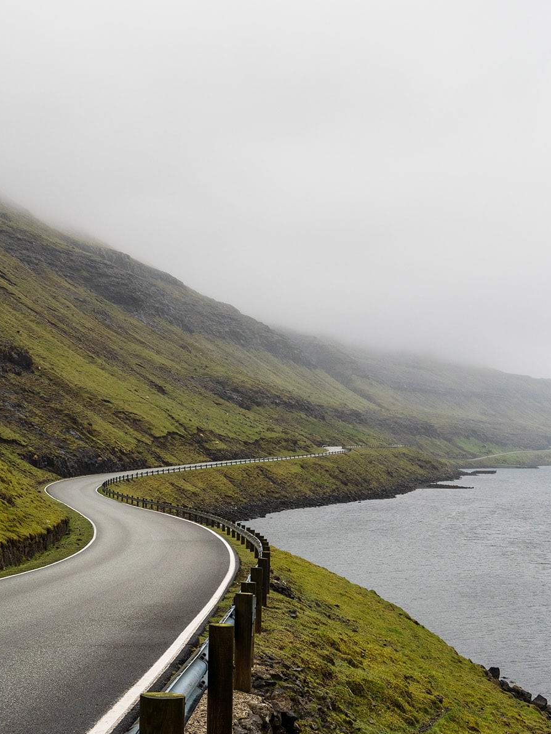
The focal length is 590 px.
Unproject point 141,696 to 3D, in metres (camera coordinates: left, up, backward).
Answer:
(0.91, -2.25, -3.89)

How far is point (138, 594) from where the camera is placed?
52.6ft

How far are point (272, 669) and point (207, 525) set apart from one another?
2832 cm

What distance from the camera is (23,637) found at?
11.2 m

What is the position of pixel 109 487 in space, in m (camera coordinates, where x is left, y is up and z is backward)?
(18.12, -13.34, -63.55)

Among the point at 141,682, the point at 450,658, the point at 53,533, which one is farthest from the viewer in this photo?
the point at 53,533

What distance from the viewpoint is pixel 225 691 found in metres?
6.24

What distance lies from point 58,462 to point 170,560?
61.6m

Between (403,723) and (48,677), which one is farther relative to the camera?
(403,723)

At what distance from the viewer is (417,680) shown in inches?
705

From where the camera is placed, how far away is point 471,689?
2110cm

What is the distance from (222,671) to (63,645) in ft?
19.7

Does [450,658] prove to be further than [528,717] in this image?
Yes

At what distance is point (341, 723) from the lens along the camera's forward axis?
1106 cm

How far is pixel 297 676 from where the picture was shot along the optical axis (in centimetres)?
1143

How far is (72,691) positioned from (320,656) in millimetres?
7483

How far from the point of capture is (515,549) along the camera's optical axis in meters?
60.7

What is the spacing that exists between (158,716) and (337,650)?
13637 millimetres

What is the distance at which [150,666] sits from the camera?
32.0 feet

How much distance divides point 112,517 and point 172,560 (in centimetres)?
1787

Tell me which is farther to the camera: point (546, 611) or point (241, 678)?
point (546, 611)

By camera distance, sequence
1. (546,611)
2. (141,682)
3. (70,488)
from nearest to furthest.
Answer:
(141,682), (546,611), (70,488)

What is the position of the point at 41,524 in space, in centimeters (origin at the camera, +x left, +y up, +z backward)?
(1194, -807, -2954)
